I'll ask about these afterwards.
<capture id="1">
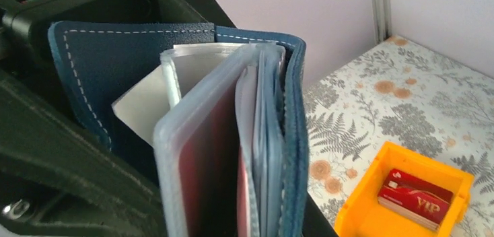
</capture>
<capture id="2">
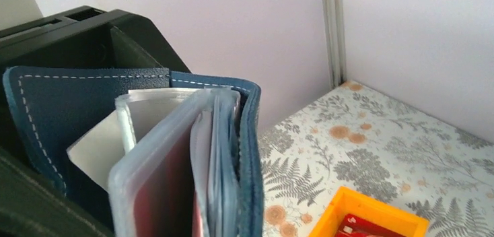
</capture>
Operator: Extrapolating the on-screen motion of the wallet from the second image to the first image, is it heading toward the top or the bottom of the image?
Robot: the top
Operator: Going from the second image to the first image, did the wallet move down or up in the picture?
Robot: up
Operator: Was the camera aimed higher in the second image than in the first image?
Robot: yes
